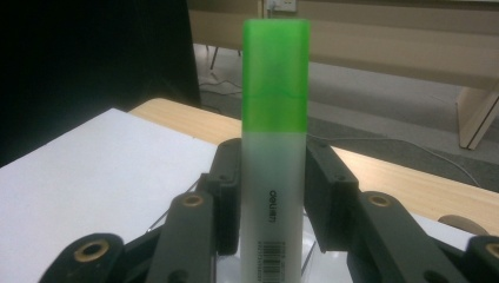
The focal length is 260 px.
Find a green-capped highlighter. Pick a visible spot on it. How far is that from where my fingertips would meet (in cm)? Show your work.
Where the fingertips would meet: at (269, 156), depth ≈ 11.2 cm
Green-capped highlighter: at (275, 38), depth ≈ 7.4 cm
Forward = object depth − fingertip depth = 7.4 − 11.2 = -3.8 cm
Right of the fingertips ≈ -0.1 cm
Down from the fingertips ≈ -3.7 cm
Distance = √(forward² + right² + down²) = √((-3.8)² + (-0.1)² + (-3.7)²) = 5.3 cm
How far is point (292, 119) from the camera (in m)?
0.08
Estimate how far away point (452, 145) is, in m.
1.40
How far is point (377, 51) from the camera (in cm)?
132.8
